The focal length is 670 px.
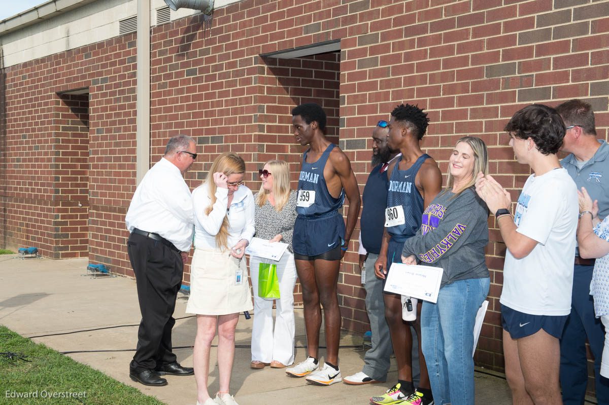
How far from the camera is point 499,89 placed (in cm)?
565

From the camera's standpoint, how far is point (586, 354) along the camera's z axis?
4.81 metres

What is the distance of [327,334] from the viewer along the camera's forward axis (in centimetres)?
559

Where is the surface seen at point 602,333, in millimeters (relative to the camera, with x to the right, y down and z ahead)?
(1829, 805, 4102)

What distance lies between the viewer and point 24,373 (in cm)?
541

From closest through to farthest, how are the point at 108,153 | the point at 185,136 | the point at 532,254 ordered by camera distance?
the point at 532,254
the point at 185,136
the point at 108,153

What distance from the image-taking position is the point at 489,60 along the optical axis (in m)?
5.73

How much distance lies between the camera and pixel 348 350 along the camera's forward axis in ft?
21.6

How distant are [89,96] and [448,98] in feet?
26.3

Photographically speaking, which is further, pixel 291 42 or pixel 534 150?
pixel 291 42

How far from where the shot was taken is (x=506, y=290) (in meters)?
3.60

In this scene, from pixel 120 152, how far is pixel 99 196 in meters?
1.17

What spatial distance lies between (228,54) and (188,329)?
3759 millimetres

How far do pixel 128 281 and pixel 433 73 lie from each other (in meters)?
6.34

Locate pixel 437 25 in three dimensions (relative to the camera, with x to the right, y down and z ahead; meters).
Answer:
(1.23, -1.64, 6.17)

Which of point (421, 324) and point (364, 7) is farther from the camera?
point (364, 7)

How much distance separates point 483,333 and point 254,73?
14.5ft

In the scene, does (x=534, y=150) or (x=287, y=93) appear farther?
(x=287, y=93)

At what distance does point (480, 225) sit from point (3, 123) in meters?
13.8

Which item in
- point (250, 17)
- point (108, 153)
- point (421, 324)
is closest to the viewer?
point (421, 324)

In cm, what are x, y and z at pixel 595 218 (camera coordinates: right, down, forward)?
(172, 9, 394)

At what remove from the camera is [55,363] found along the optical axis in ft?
18.7

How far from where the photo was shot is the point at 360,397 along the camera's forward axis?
510cm
